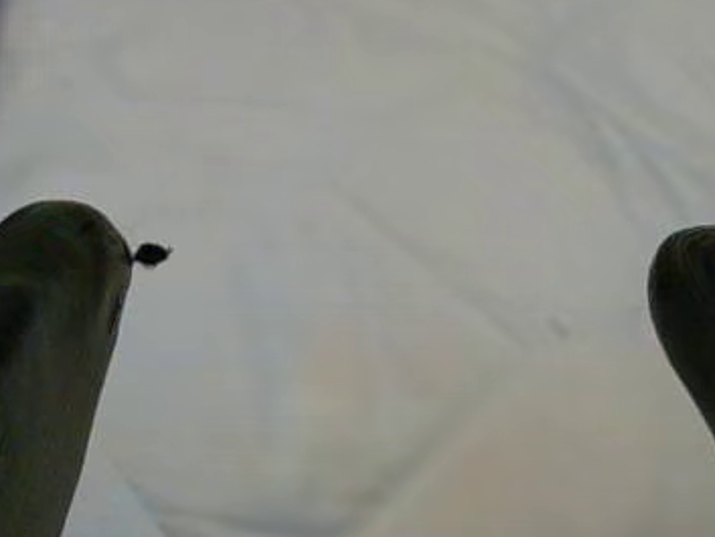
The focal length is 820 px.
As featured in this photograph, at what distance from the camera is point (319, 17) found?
35.6 centimetres

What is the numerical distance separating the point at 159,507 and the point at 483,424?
0.096 metres

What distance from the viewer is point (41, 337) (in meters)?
0.074

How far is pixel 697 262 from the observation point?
0.095 m

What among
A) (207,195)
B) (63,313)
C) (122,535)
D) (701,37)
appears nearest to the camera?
(63,313)

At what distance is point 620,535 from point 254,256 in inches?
5.37

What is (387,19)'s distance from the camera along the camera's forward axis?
357 millimetres

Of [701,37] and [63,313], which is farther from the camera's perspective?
[701,37]

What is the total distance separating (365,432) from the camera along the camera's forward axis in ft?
0.805

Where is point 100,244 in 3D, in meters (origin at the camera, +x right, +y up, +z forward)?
(-0.030, 0.003, 0.096)

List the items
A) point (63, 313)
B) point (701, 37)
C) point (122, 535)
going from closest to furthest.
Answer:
point (63, 313) → point (122, 535) → point (701, 37)

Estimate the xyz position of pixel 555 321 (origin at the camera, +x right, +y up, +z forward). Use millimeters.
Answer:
(62, -16, 261)

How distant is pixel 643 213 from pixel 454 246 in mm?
68

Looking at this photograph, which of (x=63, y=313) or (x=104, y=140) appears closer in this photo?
(x=63, y=313)

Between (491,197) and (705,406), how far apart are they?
0.640 feet

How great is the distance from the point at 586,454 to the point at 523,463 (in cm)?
1.9

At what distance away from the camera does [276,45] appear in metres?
0.341

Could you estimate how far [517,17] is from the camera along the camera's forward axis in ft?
1.183

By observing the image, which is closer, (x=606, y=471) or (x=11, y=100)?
(x=606, y=471)

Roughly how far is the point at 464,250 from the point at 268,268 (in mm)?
65

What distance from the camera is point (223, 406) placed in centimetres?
24.5

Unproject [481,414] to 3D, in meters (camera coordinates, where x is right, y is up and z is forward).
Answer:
(0.036, -0.042, 0.249)

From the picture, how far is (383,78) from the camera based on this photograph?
330 mm
